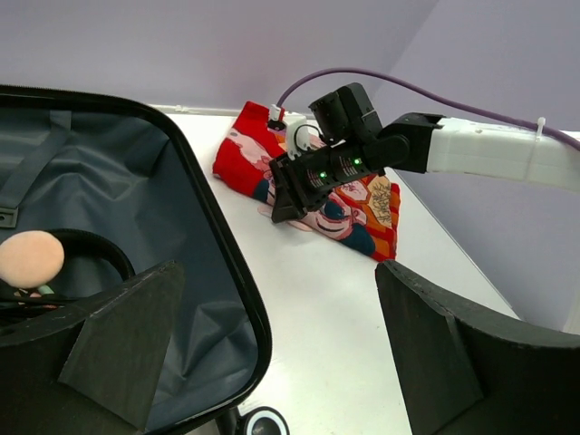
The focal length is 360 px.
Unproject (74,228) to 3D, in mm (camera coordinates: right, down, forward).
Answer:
(-268, 8, 431)

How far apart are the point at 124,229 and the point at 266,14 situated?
47.5cm

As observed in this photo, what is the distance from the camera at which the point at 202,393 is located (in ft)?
1.013

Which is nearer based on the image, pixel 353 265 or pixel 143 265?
pixel 143 265

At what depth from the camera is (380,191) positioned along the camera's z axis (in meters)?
0.791

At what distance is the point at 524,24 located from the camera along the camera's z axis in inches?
27.79

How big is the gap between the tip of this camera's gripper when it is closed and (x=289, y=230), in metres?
0.472

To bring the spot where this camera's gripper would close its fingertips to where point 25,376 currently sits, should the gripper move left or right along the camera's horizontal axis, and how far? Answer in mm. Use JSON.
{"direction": "left", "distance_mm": 43}

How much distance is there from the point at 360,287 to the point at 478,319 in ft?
1.756

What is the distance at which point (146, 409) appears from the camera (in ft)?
0.374

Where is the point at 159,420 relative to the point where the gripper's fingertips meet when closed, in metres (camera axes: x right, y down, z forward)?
(-0.099, 0.139, 0.126)

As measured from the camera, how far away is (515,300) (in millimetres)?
790

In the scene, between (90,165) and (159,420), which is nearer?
(159,420)

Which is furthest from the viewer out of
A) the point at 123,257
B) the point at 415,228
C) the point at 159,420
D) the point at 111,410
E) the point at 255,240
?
the point at 415,228

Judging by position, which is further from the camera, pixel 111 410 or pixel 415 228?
pixel 415 228

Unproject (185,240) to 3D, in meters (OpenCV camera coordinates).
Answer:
(-0.136, 0.023, 0.450)

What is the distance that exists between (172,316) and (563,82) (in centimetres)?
83.2

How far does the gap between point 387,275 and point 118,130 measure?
475mm

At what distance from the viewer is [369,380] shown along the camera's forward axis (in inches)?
19.54

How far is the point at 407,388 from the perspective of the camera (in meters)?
0.114

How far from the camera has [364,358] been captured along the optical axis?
0.516m

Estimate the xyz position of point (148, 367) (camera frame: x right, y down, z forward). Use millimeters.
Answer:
(-47, 47, 115)

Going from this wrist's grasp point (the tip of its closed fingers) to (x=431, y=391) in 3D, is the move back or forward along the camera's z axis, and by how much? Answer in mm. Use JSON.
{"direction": "back", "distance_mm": 56}

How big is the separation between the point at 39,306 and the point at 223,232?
0.645 ft

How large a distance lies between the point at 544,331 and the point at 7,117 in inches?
21.48

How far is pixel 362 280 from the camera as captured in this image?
24.27 inches

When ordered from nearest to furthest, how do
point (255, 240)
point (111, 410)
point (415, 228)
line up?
point (111, 410) < point (255, 240) < point (415, 228)
